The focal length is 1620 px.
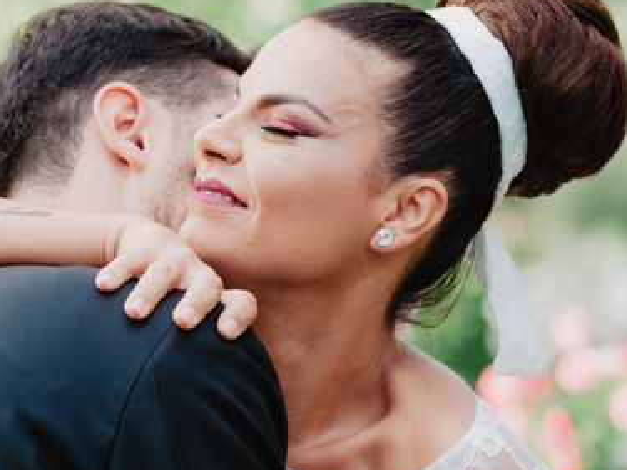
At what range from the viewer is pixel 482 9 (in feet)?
8.96

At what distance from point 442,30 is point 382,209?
33 cm

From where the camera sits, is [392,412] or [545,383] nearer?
[392,412]

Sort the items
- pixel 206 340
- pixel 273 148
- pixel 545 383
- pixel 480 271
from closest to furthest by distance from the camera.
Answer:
pixel 206 340
pixel 273 148
pixel 480 271
pixel 545 383

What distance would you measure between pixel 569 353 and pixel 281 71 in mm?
4155

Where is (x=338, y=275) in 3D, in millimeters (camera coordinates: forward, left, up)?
(2553, -39, -63)

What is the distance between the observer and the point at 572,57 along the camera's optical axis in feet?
8.81

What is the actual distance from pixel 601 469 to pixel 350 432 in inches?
131

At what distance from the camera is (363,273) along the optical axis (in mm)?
2596

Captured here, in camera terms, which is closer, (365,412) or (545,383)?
(365,412)

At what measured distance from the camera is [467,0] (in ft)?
9.14

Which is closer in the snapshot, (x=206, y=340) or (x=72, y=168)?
(x=206, y=340)

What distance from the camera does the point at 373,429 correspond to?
2.67 meters

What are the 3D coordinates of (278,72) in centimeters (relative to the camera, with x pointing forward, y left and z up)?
(251, 5, 25)

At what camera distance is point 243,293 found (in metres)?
2.01

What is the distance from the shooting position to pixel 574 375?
20.2 ft

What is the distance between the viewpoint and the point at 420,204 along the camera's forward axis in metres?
2.57

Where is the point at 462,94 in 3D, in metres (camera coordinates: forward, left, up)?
(2.61, -0.24, 0.22)

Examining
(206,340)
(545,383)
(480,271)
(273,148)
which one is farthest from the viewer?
(545,383)

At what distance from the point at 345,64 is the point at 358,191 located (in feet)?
0.65

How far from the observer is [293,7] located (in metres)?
8.47

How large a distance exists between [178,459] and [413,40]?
99cm

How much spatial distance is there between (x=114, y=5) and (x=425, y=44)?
0.57 metres
